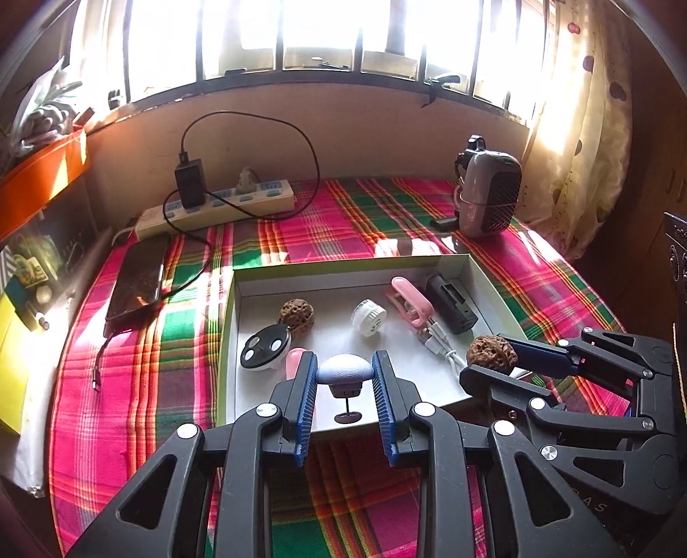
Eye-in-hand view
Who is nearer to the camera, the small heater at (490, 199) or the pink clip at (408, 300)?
the pink clip
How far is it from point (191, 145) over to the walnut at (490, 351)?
approximately 50.0 centimetres
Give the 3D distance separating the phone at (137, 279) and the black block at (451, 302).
approximately 33.9 centimetres
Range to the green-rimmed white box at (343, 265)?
approximately 24.4 centimetres
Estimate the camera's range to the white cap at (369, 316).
approximately 20.6 centimetres
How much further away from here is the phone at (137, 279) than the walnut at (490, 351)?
approximately 11.6 centimetres
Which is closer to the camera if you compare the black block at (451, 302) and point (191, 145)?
the black block at (451, 302)
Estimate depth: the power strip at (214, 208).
approximately 33.5 centimetres
